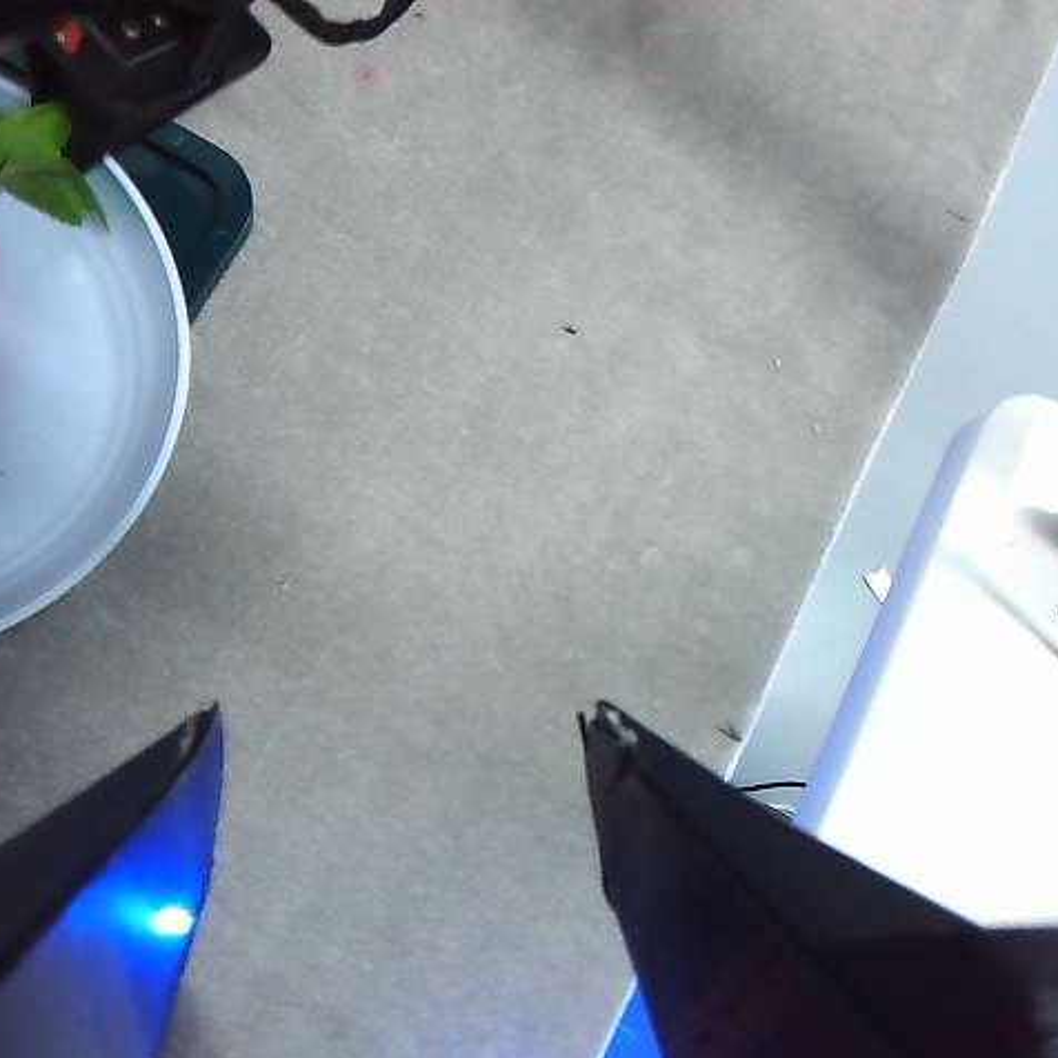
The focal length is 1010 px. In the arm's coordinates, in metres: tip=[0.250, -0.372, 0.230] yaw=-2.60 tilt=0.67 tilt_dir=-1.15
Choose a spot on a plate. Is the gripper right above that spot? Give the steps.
Plate: at (63, 421)
Spot straight below the gripper: (348, 806)
Gap right in the image ≈ -0.100 m
Gap up in the image ≈ 0.127 m
Image right, in the arm's axes = (cos(yaw), sin(yaw)) = (cos(-2.60), sin(-2.60)) = (-0.857, -0.516)
Image up, in the arm's axes = (-sin(yaw), cos(yaw)) = (0.516, -0.857)
Move = gap right × image right + gap up × image up = -0.100 × (-0.857, -0.516) + 0.127 × (0.516, -0.857) = (0.151, -0.057) m
New position = tip + move = (0.250, -0.372) + (0.151, -0.057) = (0.401, -0.429) m
Distance to move = √(0.151² + (-0.057)²) = 0.161 m
Lined up (within 0.02 m)? 0.161 ≥ 0.02, so no
